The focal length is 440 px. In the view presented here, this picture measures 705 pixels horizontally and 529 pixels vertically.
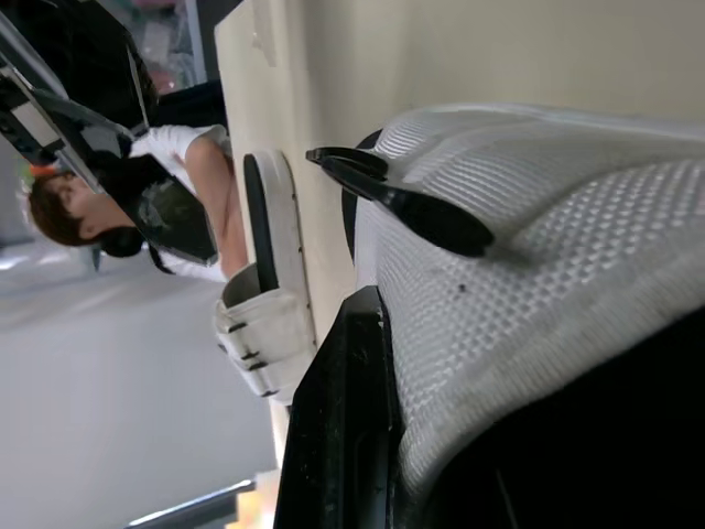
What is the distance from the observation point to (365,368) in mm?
59

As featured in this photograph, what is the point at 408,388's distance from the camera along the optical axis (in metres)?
0.060

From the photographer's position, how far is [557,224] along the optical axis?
5.9cm

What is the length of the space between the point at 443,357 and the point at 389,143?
6.1 cm

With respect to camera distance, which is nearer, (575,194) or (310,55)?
(575,194)

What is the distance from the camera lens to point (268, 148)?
35.8cm

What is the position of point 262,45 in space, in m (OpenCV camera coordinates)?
(-0.070, -0.170, 0.334)

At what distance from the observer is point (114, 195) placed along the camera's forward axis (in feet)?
0.611

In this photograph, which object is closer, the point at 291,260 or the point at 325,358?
the point at 325,358

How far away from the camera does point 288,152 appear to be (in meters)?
0.330

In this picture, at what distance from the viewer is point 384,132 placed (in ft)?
0.369

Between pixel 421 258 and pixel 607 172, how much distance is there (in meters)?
0.029

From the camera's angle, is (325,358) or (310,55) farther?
(310,55)

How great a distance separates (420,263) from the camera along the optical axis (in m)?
0.067

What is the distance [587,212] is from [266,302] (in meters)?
0.320

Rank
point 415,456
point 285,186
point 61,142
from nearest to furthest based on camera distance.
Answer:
1. point 415,456
2. point 61,142
3. point 285,186

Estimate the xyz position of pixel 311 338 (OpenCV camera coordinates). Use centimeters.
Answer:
(-3.6, 6.4, 37.7)

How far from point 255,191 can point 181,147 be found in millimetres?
883

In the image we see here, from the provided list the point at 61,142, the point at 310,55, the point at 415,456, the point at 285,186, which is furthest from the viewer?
the point at 285,186

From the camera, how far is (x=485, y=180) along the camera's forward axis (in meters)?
0.066

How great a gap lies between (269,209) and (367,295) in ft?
0.936

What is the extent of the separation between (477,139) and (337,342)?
0.150ft

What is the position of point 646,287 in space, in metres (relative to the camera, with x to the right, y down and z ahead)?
(0.041, 0.003, 0.060)
